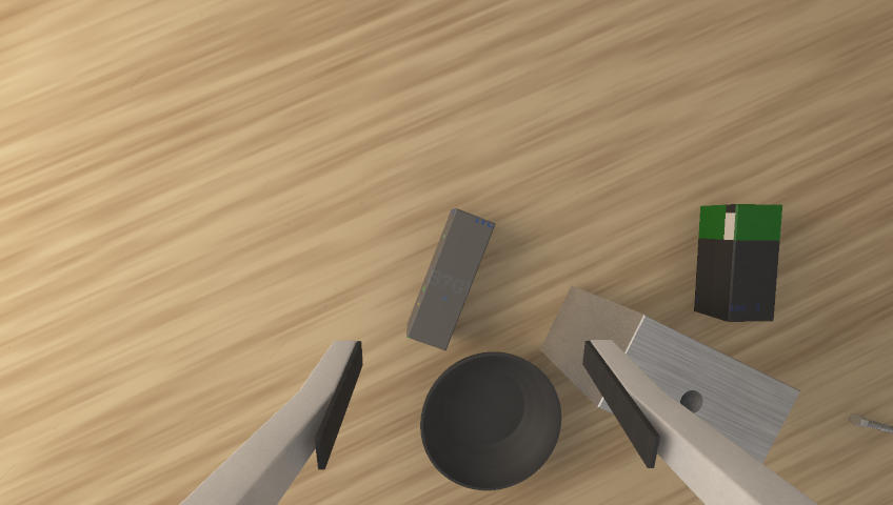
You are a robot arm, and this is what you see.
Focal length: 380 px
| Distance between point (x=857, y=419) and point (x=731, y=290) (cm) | 15.9 |
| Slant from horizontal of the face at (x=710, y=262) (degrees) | 90 |
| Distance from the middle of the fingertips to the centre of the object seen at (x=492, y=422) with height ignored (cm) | 7.6 |
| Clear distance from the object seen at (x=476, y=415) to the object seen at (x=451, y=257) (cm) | 1.0 |
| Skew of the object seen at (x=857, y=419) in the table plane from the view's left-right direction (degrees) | 17 |
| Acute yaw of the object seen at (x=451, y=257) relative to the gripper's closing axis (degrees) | 69 |
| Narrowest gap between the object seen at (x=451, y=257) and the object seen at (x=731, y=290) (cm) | 14.1 |
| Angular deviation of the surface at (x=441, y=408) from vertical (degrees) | 55 |
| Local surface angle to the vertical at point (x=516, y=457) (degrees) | 43 |
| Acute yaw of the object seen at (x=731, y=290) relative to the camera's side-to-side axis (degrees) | 90 |
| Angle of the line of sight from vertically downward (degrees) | 7 |
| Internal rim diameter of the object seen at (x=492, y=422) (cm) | 8.0 |
